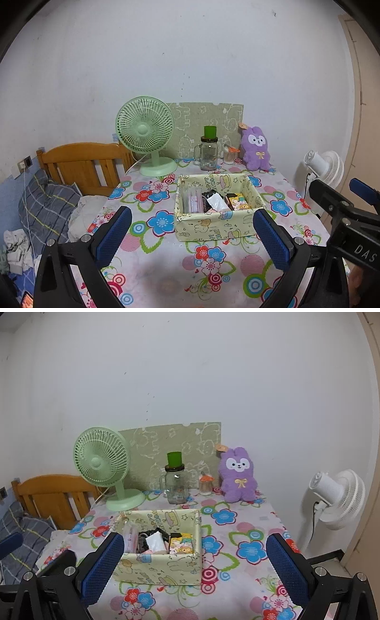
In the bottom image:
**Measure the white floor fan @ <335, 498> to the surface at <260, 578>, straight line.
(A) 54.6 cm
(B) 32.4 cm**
(A)

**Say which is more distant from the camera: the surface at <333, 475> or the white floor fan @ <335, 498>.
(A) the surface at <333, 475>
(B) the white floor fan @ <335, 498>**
(A)

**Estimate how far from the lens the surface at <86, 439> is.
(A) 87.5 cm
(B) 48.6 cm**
(B)

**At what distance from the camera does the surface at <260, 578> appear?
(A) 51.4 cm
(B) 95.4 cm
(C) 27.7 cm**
(C)

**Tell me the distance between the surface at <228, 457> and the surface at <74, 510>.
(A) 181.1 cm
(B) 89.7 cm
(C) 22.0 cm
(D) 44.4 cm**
(B)

